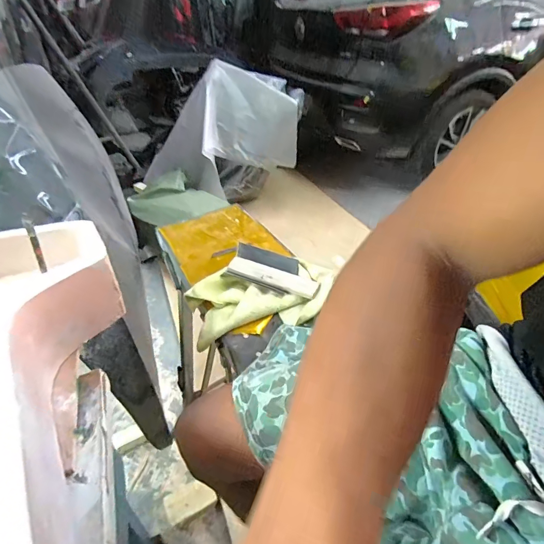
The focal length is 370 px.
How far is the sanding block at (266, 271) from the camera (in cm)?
77.0
